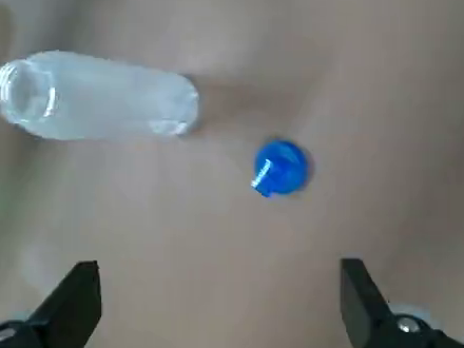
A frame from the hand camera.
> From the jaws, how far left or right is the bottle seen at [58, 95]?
16.2 cm left
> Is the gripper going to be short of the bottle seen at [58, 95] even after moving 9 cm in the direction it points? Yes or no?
yes
